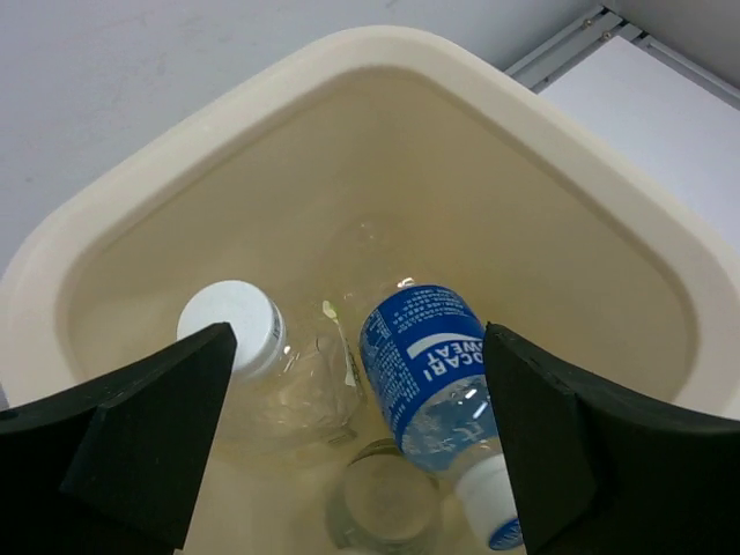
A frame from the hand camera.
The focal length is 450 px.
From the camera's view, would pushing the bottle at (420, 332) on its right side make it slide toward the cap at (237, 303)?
yes
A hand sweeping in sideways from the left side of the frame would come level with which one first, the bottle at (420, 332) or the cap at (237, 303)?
the cap
